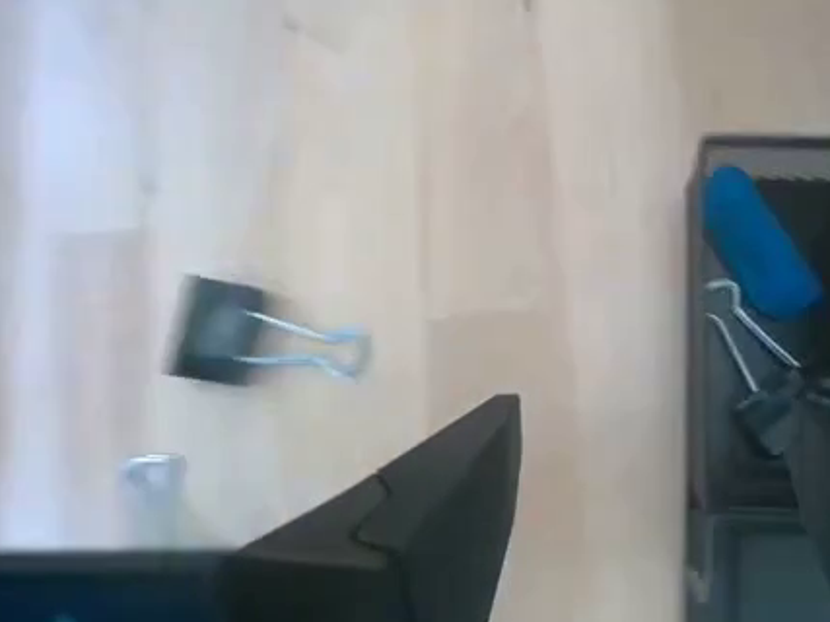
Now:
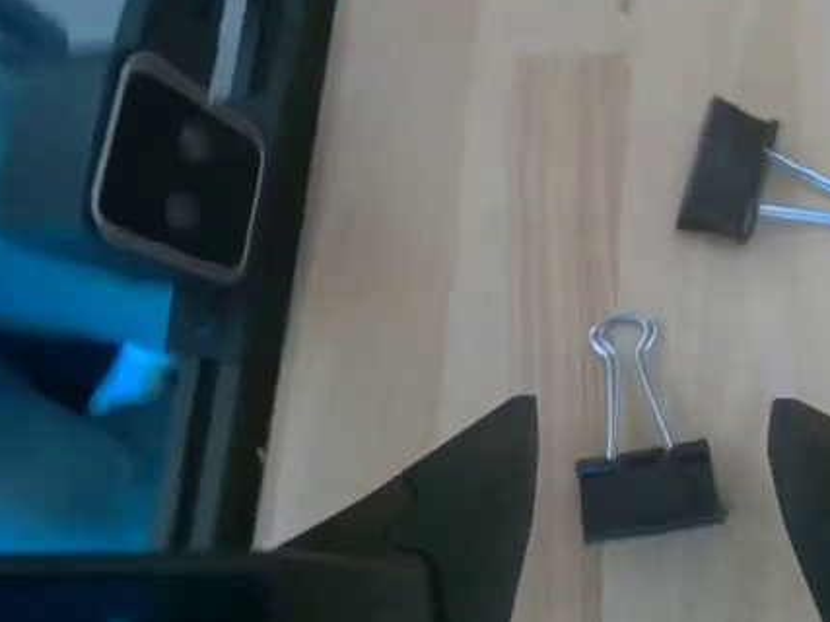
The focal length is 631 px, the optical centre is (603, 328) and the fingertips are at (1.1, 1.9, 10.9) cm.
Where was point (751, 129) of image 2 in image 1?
[231, 299]
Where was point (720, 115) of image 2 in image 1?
[204, 290]
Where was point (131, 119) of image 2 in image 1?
out of view
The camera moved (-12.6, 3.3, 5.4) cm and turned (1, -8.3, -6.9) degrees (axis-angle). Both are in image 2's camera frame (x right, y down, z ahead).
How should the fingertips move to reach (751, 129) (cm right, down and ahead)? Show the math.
Same point in image 1: (231, 299)
Lens distortion: small
Corrected for the turn = (231, 299) rotated by (-1, 8.3, 6.9) degrees = (350, 276)
Shift in x = 350 - 751 = -401 px
Pixels from centre = 350 - 603 = -253 px
Depth = (focal length * move right - pixels from centre * move ahead) / shift = (631 * (-12.6) - (-253) * 5.4) / (-401) = (-7950.6 - (-1366.2)) / (-401) = -6584.4 / (-401) = 16.4 cm
Right of the camera = (x - centre x) * depth / focal length = (751 - 603) * 16.4 / 631 = 3.8 cm
Down from the camera = (y - centre y) * depth / focal length = (129 - 328) * 16.4 / 631 = -5.2 cm
From the fingertips = (right, down, depth) - fingertips = (3.8, -5.2, 16.4) - (1.1, 1.9, 10.9) = (2.7, -7.1, 5.5) cm
Between the fingers? no
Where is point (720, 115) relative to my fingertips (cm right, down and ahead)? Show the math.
Same point in image 1: (204, 290)
Lens distortion: small
Corrected for the turn = (204, 290) rotated by (-1, 8.3, 6.9) degrees = (328, 265)
Shift in x = 328 - 720 = -392 px
Pixels from centre = 328 - 603 = -275 px
Depth = (focal length * move right - pixels from centre * move ahead) / shift = (631 * (-12.6) - (-275) * 5.4) / (-392) = (-7950.6 - (-1485)) / (-392) = -6465.6 / (-392) = 16.5 cm
Right of the camera = (x - centre x) * depth / focal length = (720 - 603) * 16.5 / 631 = 3.1 cm
Down from the camera = (y - centre y) * depth / focal length = (115 - 328) * 16.5 / 631 = -5.6 cm
From the fingertips = (right, down, depth) - fingertips = (3.1, -5.6, 16.5) - (1.1, 1.9, 10.9) = (2.0, -7.5, 5.6) cm
Between the fingers? no
